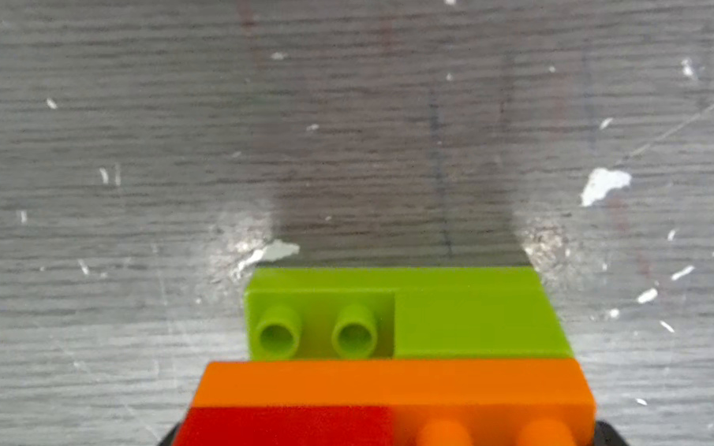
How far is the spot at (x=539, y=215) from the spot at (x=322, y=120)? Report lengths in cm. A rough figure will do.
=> My estimate is 5 centimeters.
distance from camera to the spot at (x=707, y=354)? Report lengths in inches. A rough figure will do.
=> Maybe 5 inches.
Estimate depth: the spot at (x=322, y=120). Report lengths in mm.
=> Looks like 106 millimeters.
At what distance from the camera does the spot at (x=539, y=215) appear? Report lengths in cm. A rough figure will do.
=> The spot at (x=539, y=215) sits about 11 centimeters away.
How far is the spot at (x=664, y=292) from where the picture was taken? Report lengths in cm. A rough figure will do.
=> I'd say 11 centimeters.
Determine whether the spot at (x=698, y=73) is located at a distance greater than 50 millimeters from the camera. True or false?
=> true
